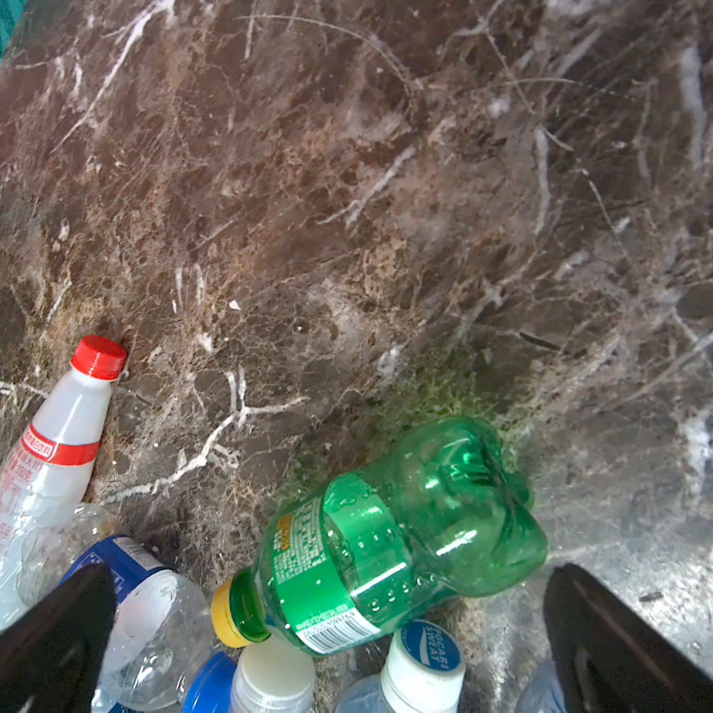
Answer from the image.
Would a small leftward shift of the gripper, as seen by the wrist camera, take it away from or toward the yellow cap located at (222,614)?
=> Toward
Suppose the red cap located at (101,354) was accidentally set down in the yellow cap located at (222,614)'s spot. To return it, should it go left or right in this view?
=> Left
